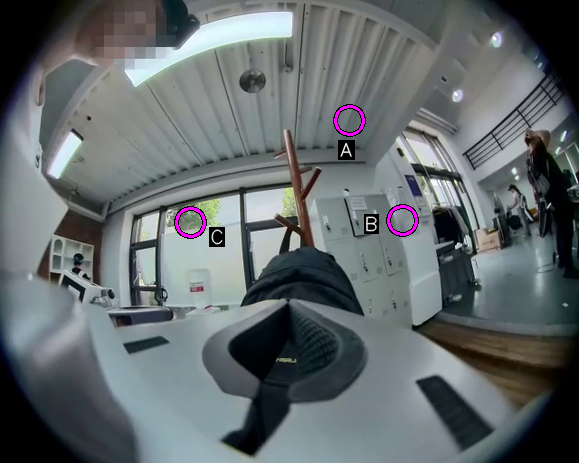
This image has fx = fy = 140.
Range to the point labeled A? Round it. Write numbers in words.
One hundred forty-eight centimetres.
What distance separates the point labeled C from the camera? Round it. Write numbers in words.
Two hundred four centimetres.
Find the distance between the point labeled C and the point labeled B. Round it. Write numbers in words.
Three hundred twenty centimetres.
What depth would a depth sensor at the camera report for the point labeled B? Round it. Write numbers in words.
One hundred forty-nine centimetres.
